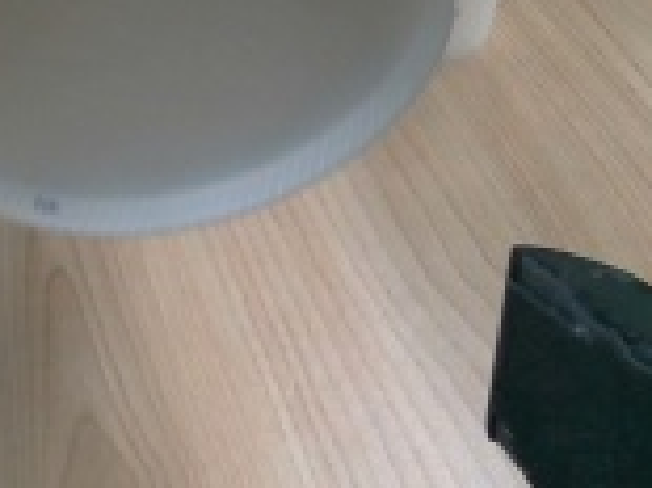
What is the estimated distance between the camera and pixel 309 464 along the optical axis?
9.28 inches

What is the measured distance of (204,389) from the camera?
0.821ft

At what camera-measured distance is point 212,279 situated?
0.279m

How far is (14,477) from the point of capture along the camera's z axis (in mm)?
229

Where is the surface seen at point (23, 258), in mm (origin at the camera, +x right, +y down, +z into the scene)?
(-98, 5, 284)

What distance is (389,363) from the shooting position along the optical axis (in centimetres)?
25.9

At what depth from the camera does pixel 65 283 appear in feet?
0.908

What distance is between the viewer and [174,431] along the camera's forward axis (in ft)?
0.789

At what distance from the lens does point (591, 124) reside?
33.1cm

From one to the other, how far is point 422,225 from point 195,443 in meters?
0.104

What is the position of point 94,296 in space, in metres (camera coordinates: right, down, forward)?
(-0.071, 0.016, 0.273)

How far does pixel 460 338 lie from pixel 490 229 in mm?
45

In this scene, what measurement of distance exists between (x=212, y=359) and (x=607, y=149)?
151 mm

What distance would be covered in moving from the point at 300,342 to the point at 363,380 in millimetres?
21

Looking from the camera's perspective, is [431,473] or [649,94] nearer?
[431,473]

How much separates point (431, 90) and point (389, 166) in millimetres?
44

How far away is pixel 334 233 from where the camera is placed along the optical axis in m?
0.294

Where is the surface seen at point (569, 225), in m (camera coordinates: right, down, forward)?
(0.071, -0.005, 0.297)

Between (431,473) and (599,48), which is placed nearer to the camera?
(431,473)

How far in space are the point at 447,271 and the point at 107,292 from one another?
0.335ft
